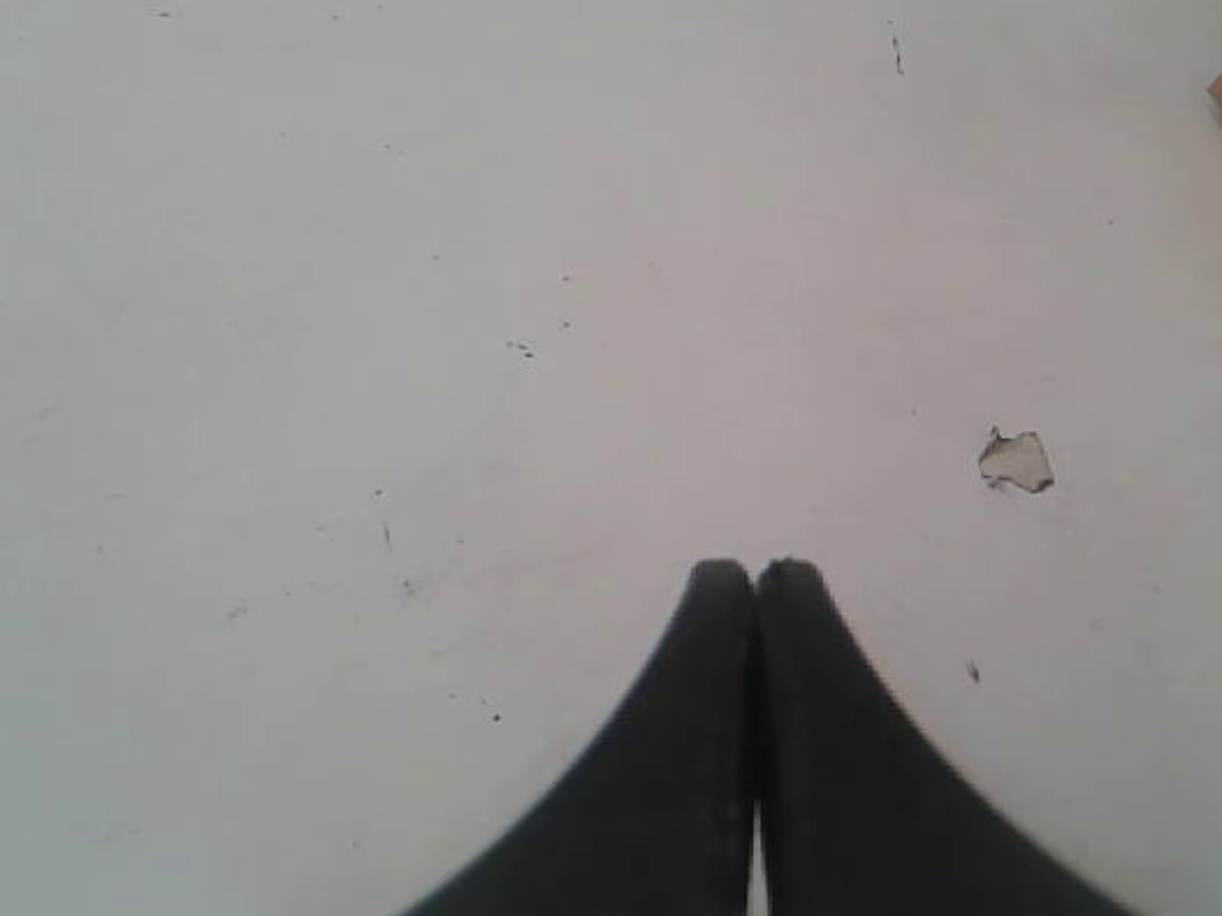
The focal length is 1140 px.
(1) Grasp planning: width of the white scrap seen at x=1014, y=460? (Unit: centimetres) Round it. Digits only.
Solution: 2
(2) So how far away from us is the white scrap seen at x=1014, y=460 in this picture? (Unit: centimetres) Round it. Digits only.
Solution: 32
